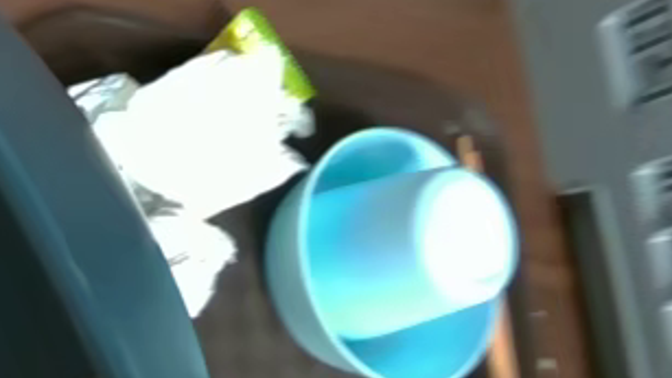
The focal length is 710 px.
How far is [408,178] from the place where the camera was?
303mm

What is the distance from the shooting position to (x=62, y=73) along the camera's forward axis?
0.966ft

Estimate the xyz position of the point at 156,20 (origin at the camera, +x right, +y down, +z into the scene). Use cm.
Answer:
(-8.6, -8.0, 33.2)

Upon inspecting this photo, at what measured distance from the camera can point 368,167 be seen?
0.354 metres

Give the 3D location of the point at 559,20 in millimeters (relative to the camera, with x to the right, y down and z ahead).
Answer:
(142, -109, 501)

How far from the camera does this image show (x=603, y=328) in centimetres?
46.7

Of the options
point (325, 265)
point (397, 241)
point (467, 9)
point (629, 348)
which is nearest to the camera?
point (397, 241)

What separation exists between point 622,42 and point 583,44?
0.024 metres

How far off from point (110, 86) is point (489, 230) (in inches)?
6.37

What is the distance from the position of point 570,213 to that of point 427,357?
0.195 metres

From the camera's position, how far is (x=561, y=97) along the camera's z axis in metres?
0.494

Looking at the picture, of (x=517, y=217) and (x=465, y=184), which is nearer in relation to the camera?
(x=465, y=184)

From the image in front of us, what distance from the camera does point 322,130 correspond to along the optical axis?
1.240ft

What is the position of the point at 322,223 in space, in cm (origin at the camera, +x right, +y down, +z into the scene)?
(-0.7, 1.6, 31.6)

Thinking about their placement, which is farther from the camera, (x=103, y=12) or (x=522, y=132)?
(x=522, y=132)

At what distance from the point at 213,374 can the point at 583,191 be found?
282 mm

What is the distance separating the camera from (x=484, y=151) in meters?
0.457

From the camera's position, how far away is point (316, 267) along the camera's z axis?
0.314 metres

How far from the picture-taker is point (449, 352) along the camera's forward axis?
13.26 inches

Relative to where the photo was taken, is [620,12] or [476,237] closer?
[476,237]

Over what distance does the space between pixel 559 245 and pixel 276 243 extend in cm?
23.4

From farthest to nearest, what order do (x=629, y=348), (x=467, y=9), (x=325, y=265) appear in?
(x=467, y=9) > (x=629, y=348) > (x=325, y=265)

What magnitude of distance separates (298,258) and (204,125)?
6.7cm
